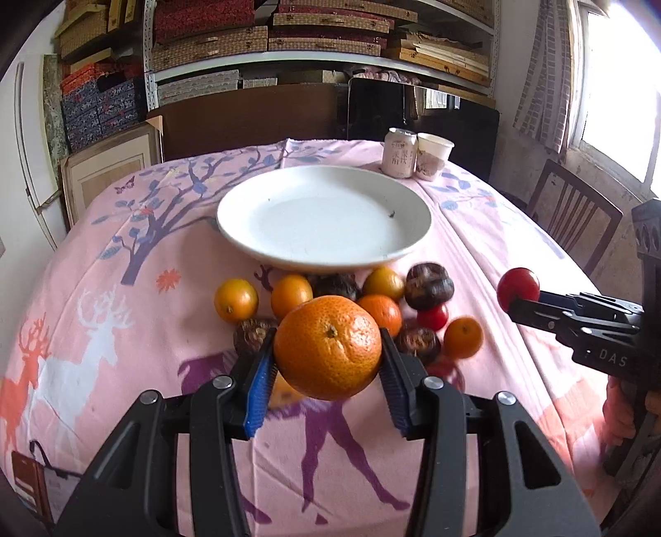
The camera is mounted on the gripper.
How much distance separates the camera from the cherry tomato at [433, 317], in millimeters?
about 193 millimeters

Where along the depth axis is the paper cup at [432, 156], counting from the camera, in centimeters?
about 41.1 centimeters

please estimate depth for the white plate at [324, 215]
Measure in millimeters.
about 324 millimeters

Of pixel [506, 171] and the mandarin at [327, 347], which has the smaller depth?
the mandarin at [327, 347]

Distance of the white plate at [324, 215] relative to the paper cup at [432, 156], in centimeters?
about 26.0 centimeters

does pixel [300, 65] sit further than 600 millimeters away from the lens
yes

